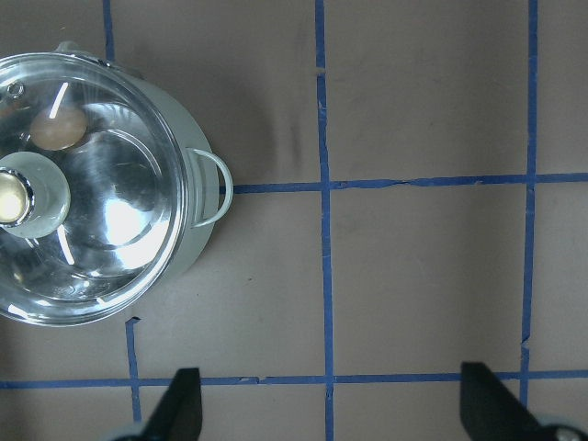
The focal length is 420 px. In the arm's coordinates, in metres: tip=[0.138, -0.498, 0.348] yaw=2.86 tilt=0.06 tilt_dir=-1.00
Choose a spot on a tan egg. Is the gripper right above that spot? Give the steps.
Tan egg: at (60, 132)
Going straight down, the gripper lands at: (320, 253)
Gap right in the picture ~ -0.263 m
Gap up in the picture ~ 0.138 m
Picture right, in the arm's axes = (cos(yaw), sin(yaw)) = (cos(2.86), sin(2.86)) = (-0.961, 0.278)
Picture up, in the arm's axes = (-sin(yaw), cos(yaw)) = (-0.278, -0.961)
Move = gap right * picture right + gap up * picture up = -0.263 * (-0.961, 0.278) + 0.138 * (-0.278, -0.961) = (0.214, -0.206) m
Target = tip + move = (0.138, -0.498) + (0.214, -0.206) = (0.352, -0.704) m
Distance to move = sqrt(0.214**2 + (-0.206)**2) = 0.297 m
Lined up (within 0.02 m)? 0.297 >= 0.02, so no
